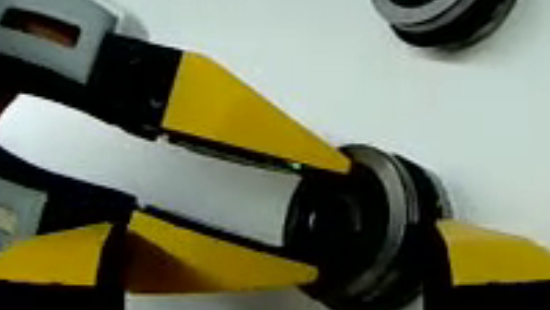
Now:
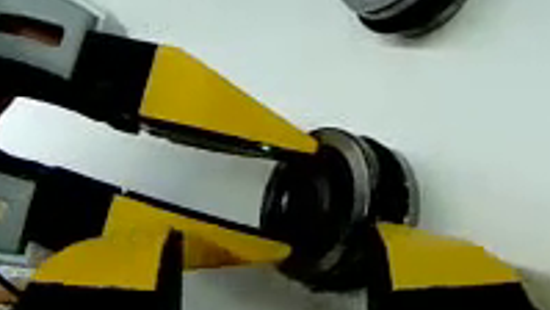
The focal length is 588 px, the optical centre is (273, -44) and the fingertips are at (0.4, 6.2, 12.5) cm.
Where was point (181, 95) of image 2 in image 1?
[207, 107]
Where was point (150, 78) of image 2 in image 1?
[174, 88]
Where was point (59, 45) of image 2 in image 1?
[74, 46]
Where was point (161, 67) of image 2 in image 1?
[186, 76]
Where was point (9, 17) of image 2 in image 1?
[19, 13]
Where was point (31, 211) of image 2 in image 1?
[42, 223]
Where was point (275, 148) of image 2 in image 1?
[305, 166]
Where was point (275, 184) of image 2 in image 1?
[299, 200]
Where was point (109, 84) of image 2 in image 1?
[129, 91]
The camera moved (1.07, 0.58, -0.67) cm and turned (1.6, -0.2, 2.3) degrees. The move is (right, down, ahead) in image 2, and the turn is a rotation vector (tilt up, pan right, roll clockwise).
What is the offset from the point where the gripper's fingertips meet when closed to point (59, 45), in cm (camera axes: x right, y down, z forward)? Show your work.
In image 1: (74, 46)
Lens distortion: too large to triangulate
Estimated depth ≈ 15.4 cm
Right of the camera ≈ -5.9 cm
Down from the camera ≈ 2.5 cm
From the fingertips = (right, down, depth) - fingertips = (-5.9, 2.5, 15.4) - (0.4, 6.2, 12.5) = (-6.3, -3.7, 2.9) cm
Would the fingertips close on that exact spot? no
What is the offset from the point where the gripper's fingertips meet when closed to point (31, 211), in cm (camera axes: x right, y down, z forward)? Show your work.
In image 1: (42, 223)
Lens distortion: significant, but it mostly cancels in the depth
Without the rotation = (42, 223) rotated by (-1.6, 0.2, -2.3) degrees = (53, 252)
Disparity in y = 252 - 211 = 41 px
Pixels from centre = 252 - (-44) = 296 px
Depth = (focal length * move down - pixels from centre * move ahead) / disparity = (588 * 0.58 - 296 * (-0.67)) / 41 = (341.04 - (-198.32)) / 41 = 539.36 / 41 = 13.2 cm
Right of the camera ≈ -6.2 cm
Down from the camera ≈ 6.5 cm
From the fingertips = (right, down, depth) - fingertips = (-6.2, 6.5, 13.2) - (0.4, 6.2, 12.5) = (-6.6, 0.3, 0.7) cm
Would the fingertips close on that exact spot? no
